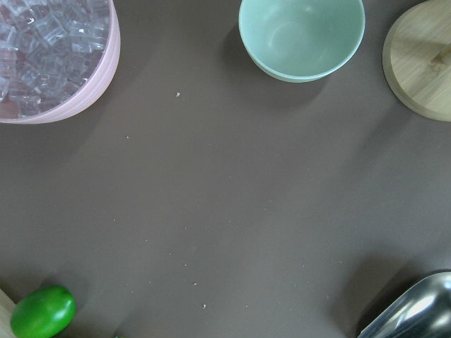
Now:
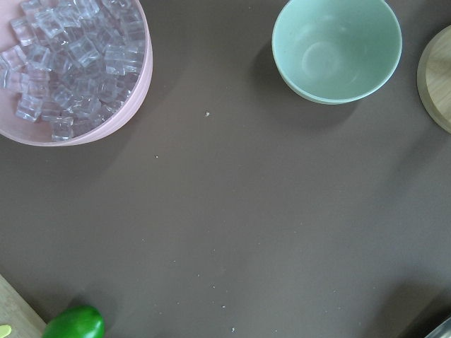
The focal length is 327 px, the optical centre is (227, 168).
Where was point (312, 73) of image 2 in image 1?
[280, 52]
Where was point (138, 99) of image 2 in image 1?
[105, 76]
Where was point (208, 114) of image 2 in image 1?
[178, 94]
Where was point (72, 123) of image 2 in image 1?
[39, 102]
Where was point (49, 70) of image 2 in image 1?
[16, 49]
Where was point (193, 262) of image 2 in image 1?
[164, 241]
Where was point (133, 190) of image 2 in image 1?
[104, 171]
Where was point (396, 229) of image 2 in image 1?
[363, 204]
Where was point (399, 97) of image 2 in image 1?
[365, 77]
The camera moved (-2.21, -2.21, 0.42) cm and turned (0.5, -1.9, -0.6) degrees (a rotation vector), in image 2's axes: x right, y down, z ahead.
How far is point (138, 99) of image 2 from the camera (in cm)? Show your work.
Same point in image 1: (105, 76)
Lens distortion: small
Corrected for the turn = (105, 76) rotated by (-0.5, 1.9, 0.6) degrees = (118, 79)
Parallax in x = 118 − 138 = -20 px
Pixels from centre = 118 − 227 = -109 px
Depth = (focal length × move right − pixels from centre × move ahead) ÷ parallax = (327 × (-2.21) − (-109) × 0.42) ÷ (-20) = (-722.67 − (-45.78)) ÷ (-20) = -676.89 ÷ (-20) = 33.8 cm
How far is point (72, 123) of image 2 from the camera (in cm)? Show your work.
Same point in image 1: (39, 102)
Lens distortion: small
Corrected for the turn = (39, 102) rotated by (-0.5, 1.9, 0.6) degrees = (54, 104)
Parallax in y = 104 − 123 = -19 px
Pixels from centre = 104 − 168 = -64 px
Depth = (focal length × move down − pixels from centre × move ahead) ÷ parallax = (327 × (-2.21) − (-64) × 0.42) ÷ (-19) = (-722.67 − (-26.88)) ÷ (-19) = -695.79 ÷ (-19) = 36.6 cm
